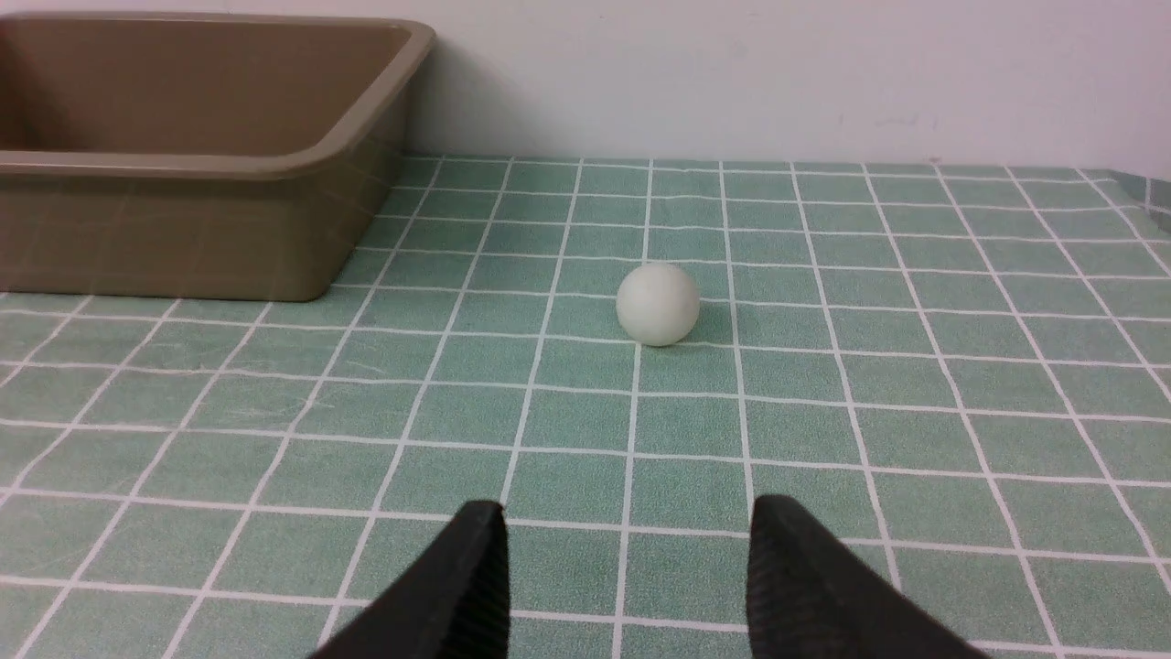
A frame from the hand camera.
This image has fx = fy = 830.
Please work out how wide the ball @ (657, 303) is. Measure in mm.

40 millimetres.

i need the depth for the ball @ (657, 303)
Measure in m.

0.389 metres.

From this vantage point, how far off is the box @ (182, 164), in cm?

36.5 centimetres.

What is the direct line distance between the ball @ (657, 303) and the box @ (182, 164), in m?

0.219 metres.

